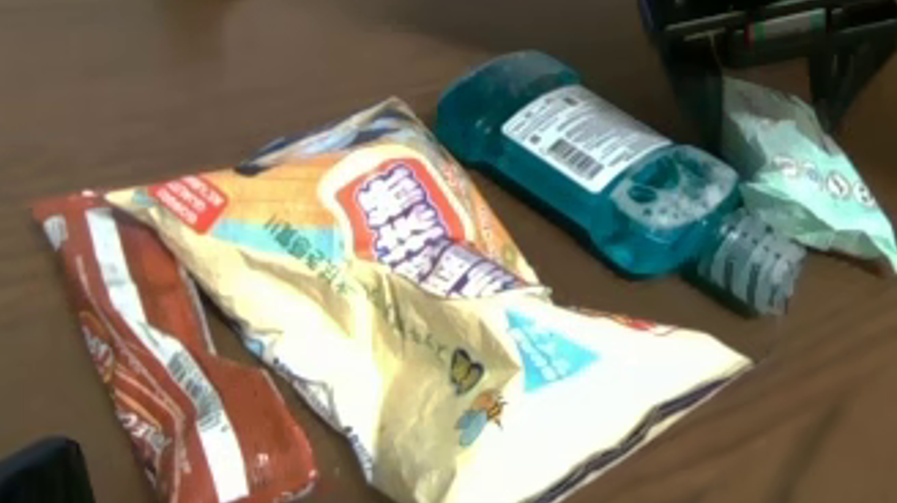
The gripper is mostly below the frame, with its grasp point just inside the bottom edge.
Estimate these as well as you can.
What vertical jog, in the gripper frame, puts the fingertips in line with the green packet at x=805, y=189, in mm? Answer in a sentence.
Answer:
The gripper's vertical error to the green packet at x=805, y=189, expressed in its own frame, is 99 millimeters down.
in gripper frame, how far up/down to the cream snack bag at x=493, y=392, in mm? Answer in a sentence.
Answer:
The up/down offset of the cream snack bag at x=493, y=392 from the tool axis, in the gripper frame, is 89 millimeters down.
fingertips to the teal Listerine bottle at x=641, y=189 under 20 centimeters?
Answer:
No.
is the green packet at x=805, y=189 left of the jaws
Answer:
No.
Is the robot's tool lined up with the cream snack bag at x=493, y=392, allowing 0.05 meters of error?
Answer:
No.
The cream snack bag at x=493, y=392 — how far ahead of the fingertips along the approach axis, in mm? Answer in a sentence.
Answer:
The fingertips would come level with the cream snack bag at x=493, y=392 after a forward move of 123 millimeters.
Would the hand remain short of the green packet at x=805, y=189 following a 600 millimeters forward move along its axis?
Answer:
No.
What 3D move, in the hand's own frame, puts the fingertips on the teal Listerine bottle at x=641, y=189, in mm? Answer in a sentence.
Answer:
The fingertips will meet the teal Listerine bottle at x=641, y=189 after a gripper-frame move of 54 millimeters right, 94 millimeters down and 256 millimeters forward.
